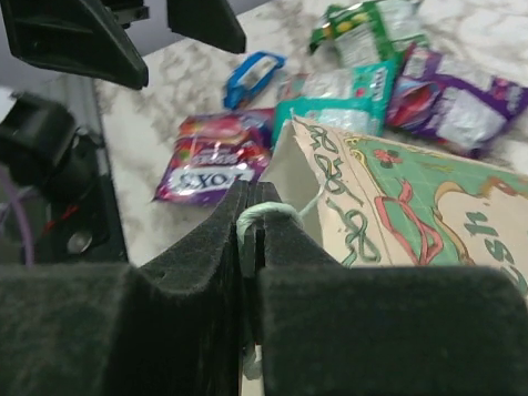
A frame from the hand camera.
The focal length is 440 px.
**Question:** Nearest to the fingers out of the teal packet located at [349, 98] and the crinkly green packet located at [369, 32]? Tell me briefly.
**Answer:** The nearer one: the teal packet.

